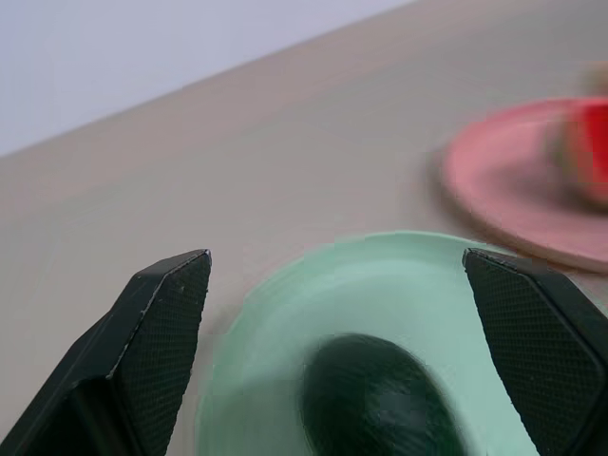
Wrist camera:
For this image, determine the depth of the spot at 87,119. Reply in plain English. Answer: Its depth is about 526 millimeters.
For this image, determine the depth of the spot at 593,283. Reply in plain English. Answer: Its depth is about 209 millimeters.
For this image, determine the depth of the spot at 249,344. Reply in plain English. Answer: Its depth is about 212 millimeters.
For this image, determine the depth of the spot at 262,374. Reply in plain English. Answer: Its depth is about 200 millimeters.
